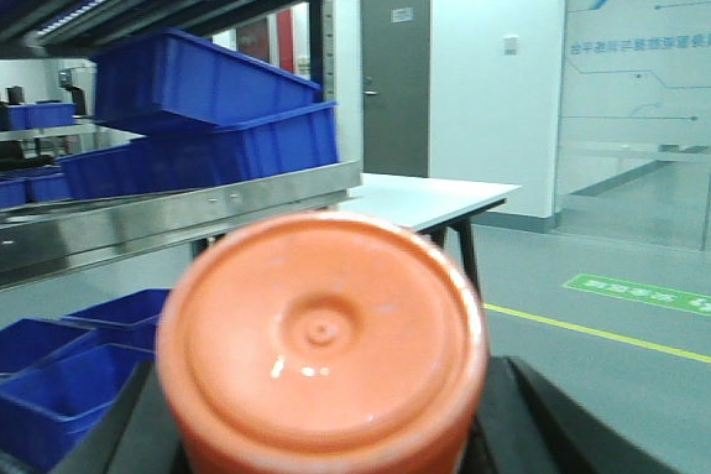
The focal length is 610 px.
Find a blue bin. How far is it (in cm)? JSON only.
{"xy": [167, 81], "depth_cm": 111.7}
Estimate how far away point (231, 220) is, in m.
1.09
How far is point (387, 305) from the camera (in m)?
0.09
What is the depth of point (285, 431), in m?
0.07
